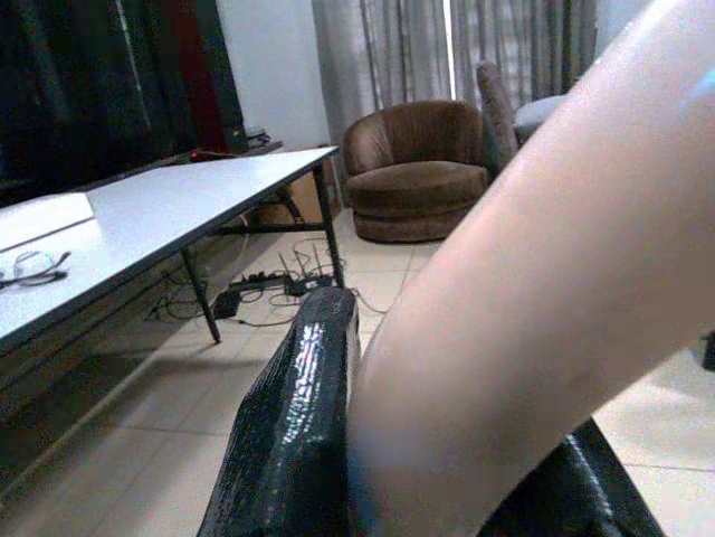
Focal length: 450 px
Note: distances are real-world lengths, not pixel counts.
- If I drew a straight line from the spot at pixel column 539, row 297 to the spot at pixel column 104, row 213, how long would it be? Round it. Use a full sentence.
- In the real scene, the spot at pixel column 539, row 297 and the spot at pixel column 104, row 213 are separated by 104cm, point to point.
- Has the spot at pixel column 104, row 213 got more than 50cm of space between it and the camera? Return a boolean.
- True
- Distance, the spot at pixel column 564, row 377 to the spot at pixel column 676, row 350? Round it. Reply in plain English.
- Straight-line distance, the spot at pixel column 564, row 377 to the spot at pixel column 676, row 350: 2cm.
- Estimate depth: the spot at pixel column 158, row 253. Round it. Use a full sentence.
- Seen from the camera, the spot at pixel column 158, row 253 lies at a depth of 65cm.
